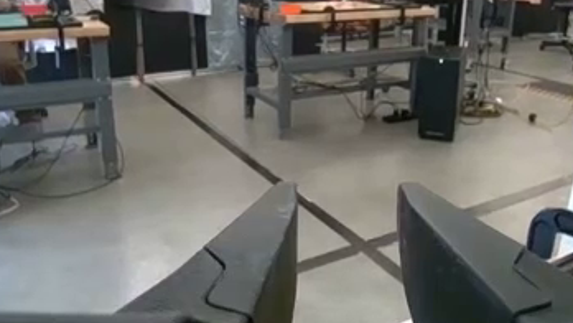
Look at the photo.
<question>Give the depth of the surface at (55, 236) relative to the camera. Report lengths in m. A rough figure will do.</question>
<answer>About 2.52 m.</answer>
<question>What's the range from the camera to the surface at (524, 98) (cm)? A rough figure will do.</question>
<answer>It's about 465 cm away.</answer>
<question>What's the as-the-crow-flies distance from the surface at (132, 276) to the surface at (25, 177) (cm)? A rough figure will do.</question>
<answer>Best guess: 135 cm.</answer>
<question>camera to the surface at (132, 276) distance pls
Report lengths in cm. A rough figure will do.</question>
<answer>Its depth is about 223 cm.</answer>
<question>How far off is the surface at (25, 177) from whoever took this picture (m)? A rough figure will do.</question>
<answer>The camera is 3.16 m from the surface at (25, 177).</answer>
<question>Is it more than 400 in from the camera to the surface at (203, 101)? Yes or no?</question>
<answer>No.</answer>
